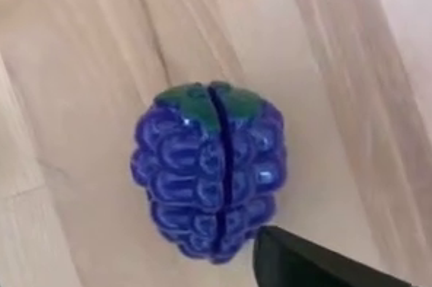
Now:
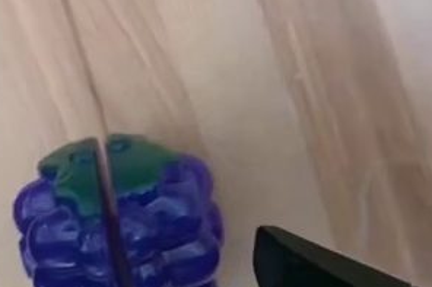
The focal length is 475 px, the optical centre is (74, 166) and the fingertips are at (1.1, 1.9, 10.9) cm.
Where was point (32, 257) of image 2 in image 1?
[158, 163]
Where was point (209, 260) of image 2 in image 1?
[277, 178]
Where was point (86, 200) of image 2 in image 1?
[206, 121]
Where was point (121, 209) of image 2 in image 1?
[233, 129]
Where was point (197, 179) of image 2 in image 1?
[274, 117]
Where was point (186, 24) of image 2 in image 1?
[236, 4]
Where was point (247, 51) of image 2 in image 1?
[283, 25]
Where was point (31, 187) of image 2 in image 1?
[151, 114]
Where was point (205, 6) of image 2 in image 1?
out of view
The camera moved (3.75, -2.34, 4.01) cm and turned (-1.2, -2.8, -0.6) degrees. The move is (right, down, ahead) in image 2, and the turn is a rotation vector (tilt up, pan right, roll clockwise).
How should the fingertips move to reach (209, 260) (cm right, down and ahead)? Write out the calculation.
Same point in image 1: (277, 178)
Lens distortion: small
With the camera's turn undone = (277, 178) rotated by (1.2, 2.8, 0.6) degrees = (305, 171)
Disparity in x = 305 - 209 = 96 px
Pixels from centre = 305 - 74 = 231 px
Depth = (focal length * move right - pixels from centre * move ahead) / disparity = (475 * 3.75 - 231 * 4.01) / 96 = (1781.25 - 926.31) / 96 = 854.94 / 96 = 8.9 cm
Right of the camera = (x - centre x) * depth / focal length = (209 - 74) * 8.9 / 475 = 2.5 cm
Down from the camera = (y - centre y) * depth / focal length = (260 - 166) * 8.9 / 475 = 1.8 cm
From the fingertips = (right, down, depth) - fingertips = (2.5, 1.8, 8.9) - (1.1, 1.9, 10.9) = (1.4, -0.1, -2.0) cm
Between the fingers? yes
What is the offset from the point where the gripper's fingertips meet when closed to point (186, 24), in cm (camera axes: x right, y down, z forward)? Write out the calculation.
Same point in image 1: (236, 4)
Lens distortion: small
With the camera's turn undone = (236, 4) rotated by (1.2, 2.8, 0.6) degrees = (266, -8)
Disparity in x = 266 - 186 = 80 px
Pixels from centre = 266 - 74 = 192 px
Depth = (focal length * move right - pixels from centre * move ahead) / disparity = (475 * 3.75 - 192 * 4.01) / 80 = (1781.25 - 769.92) / 80 = 1011.33 / 80 = 12.6 cm
Right of the camera = (x - centre x) * depth / focal length = (186 - 74) * 12.6 / 475 = 3.0 cm
Down from the camera = (y - centre y) * depth / focal length = (24 - 166) * 12.6 / 475 = -3.8 cm
From the fingertips = (right, down, depth) - fingertips = (3.0, -3.8, 12.6) - (1.1, 1.9, 10.9) = (1.9, -5.7, 1.7) cm
Between the fingers? no
